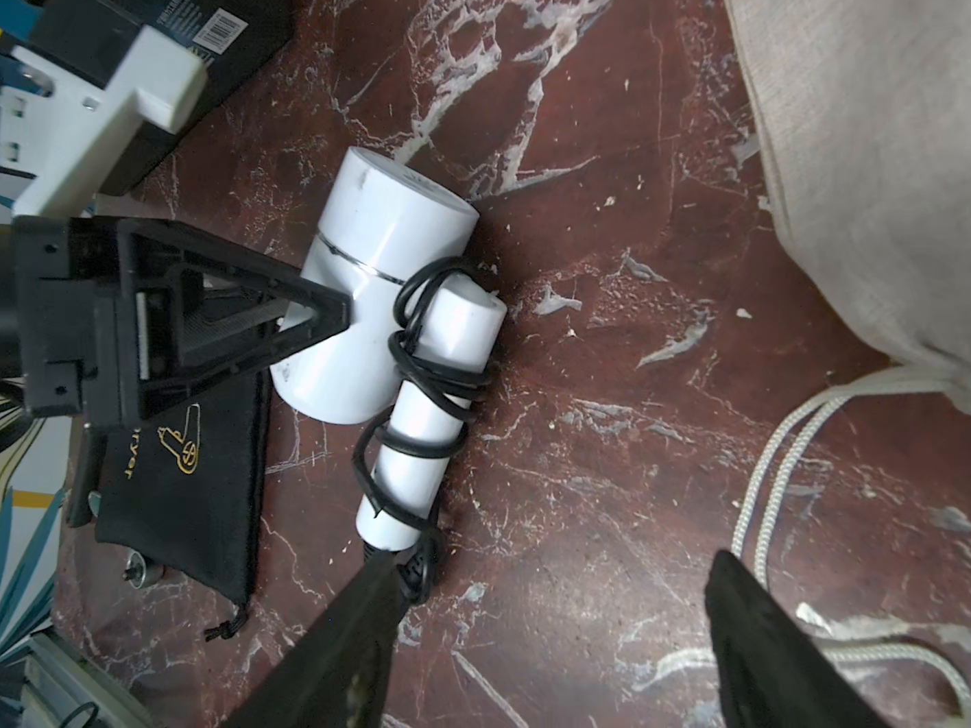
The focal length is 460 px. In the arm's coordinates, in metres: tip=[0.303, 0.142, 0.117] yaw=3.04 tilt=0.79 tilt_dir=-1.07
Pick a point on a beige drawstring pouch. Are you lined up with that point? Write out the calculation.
Beige drawstring pouch: pixel (969, 154)
Spot straight below the gripper: (682, 485)
Error right in the image ≈ 0.079 m
Error up in the image ≈ 0.078 m
Image right, in the arm's axes = (cos(yaw), sin(yaw)) = (cos(3.04), sin(3.04)) = (-0.995, 0.101)
Image up, in the arm's axes = (-sin(yaw), cos(yaw)) = (-0.101, -0.995)
Move = error right · image right + error up · image up = 0.079 · (-0.995, 0.101) + 0.078 · (-0.101, -0.995) = (-0.086, -0.070) m
Target = tip + move = (0.303, 0.142) + (-0.086, -0.070) = (0.217, 0.072) m
Distance to move = √((-0.086)² + (-0.070)²) = 0.111 m
Lined up (within 0.02 m)? 0.111 ≥ 0.02, so no
